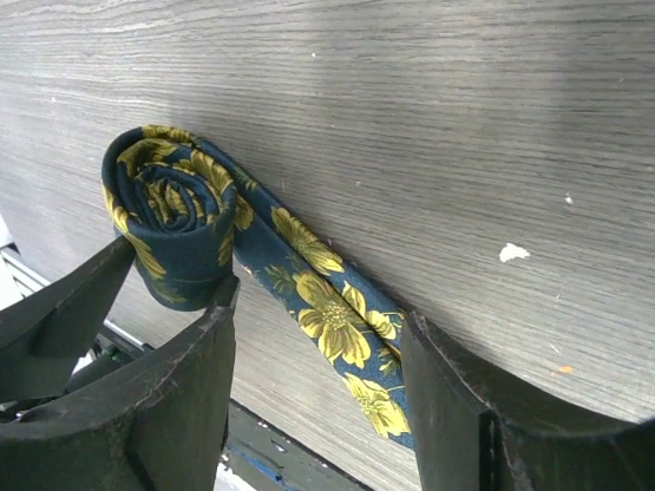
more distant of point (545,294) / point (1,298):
Point (1,298)
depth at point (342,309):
22.3 cm
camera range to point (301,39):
18.3 cm
